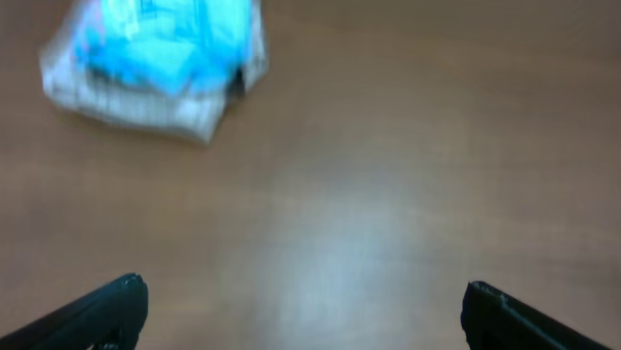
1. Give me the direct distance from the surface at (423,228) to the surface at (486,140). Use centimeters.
20.5
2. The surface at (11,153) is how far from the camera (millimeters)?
475
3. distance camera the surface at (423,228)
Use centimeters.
49.4
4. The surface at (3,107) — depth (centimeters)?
50.1
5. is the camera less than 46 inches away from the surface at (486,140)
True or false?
True.
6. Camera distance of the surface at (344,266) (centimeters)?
46.1
